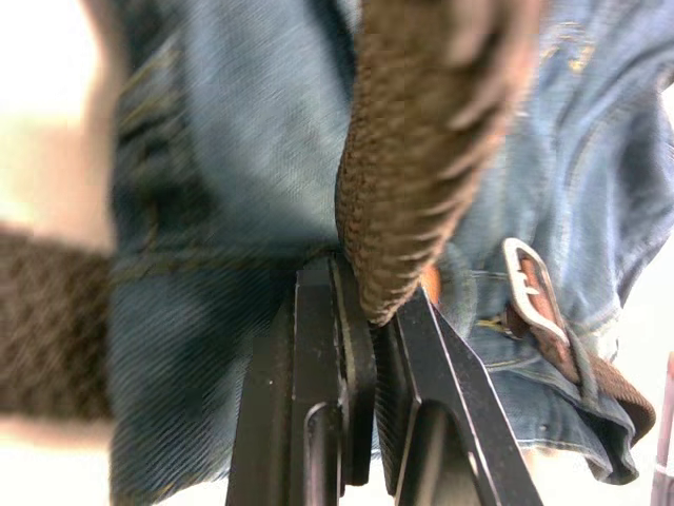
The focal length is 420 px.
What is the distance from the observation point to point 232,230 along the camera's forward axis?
0.09m

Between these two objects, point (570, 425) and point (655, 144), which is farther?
point (655, 144)

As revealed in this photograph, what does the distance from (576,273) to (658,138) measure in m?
0.12

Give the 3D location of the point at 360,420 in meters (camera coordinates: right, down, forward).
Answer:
(0.004, 0.025, 0.061)

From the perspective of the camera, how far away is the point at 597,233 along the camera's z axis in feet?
0.84

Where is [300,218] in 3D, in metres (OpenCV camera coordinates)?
(-0.008, -0.008, 0.097)

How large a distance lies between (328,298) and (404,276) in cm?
1.6

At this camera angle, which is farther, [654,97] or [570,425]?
[654,97]

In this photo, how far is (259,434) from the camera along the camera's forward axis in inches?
2.17

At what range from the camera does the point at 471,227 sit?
0.17 metres

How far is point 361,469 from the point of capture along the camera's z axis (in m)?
0.06

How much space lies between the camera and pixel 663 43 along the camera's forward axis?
0.811 feet

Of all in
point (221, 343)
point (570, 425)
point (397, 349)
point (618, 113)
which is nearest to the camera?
point (397, 349)

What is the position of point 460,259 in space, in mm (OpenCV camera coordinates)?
(46, 3, 153)

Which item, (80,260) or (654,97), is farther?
(654,97)

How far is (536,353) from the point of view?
17.8 centimetres

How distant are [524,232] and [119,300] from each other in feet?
0.56

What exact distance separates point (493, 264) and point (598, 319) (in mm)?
124

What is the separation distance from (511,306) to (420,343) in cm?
11.7

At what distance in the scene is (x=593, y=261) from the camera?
0.25 m

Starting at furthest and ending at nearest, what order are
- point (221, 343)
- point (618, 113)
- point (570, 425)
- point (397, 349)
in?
point (618, 113) > point (570, 425) > point (221, 343) > point (397, 349)

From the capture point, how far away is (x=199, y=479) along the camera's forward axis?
8.1cm
